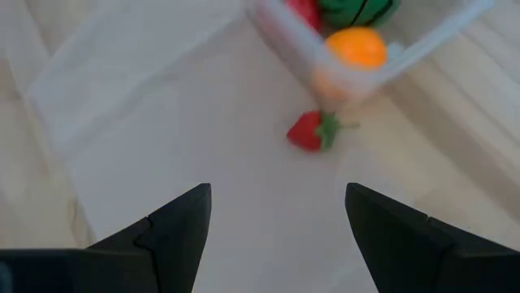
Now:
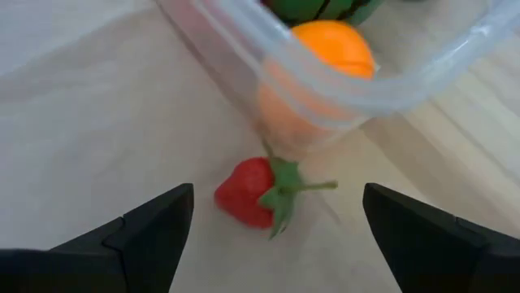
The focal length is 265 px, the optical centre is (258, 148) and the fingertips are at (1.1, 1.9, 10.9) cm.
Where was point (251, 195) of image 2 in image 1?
[308, 132]
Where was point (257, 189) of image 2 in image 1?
[311, 128]
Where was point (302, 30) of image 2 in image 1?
[338, 36]
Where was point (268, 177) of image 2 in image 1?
[318, 122]
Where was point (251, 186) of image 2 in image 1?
[308, 127]
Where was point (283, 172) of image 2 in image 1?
[327, 119]
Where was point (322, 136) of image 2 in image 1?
[352, 96]
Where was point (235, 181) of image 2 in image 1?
[298, 126]
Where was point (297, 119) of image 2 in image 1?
[336, 86]
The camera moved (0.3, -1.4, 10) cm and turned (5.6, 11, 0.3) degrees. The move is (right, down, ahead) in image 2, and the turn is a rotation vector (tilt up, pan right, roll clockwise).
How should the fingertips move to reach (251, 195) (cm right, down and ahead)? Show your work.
Same point in image 1: (308, 132)
Lens distortion: small
Corrected for the turn = (308, 132) rotated by (-5.6, -11, -0.3) degrees = (256, 158)
Disparity in y = 158 - 195 = -37 px
Pixels from centre = 158 - 148 = 10 px
Depth = (focal length × move down - pixels from centre × move ahead) / disparity = (265 × (-1.4) - 10 × 10) / (-37) = (-371 - 100) / (-37) = -471 / (-37) = 12.7 cm
Right of the camera = (x - centre x) × depth / focal length = (251 - 258) × 12.7 / 265 = -0.3 cm
Down from the camera = (y - centre y) × depth / focal length = (195 - 148) × 12.7 / 265 = 2.3 cm
Offset = (right, down, depth) - fingertips = (-0.3, 2.3, 12.7) - (1.1, 1.9, 10.9) = (-1.4, 0.4, 1.8) cm
If I closed now, would that point be between the fingertips? no
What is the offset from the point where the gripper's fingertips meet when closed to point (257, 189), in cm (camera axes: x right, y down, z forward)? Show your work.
Same point in image 1: (311, 128)
Lens distortion: small
Corrected for the turn = (311, 128) rotated by (-5.6, -11, -0.3) degrees = (259, 154)
Disparity in y = 154 - 189 = -35 px
Pixels from centre = 154 - 148 = 6 px
Depth = (focal length × move down - pixels from centre × move ahead) / disparity = (265 × (-1.4) - 6 × 10) / (-35) = (-371 - 60) / (-35) = -431 / (-35) = 12.3 cm
Right of the camera = (x - centre x) × depth / focal length = (257 - 258) × 12.3 / 265 = 0.0 cm
Down from the camera = (y - centre y) × depth / focal length = (189 - 148) × 12.3 / 265 = 1.9 cm
Offset = (right, down, depth) - fingertips = (0.0, 1.9, 12.3) - (1.1, 1.9, 10.9) = (-1.1, 0.0, 1.4) cm
If I closed now, would that point be between the fingertips? maybe
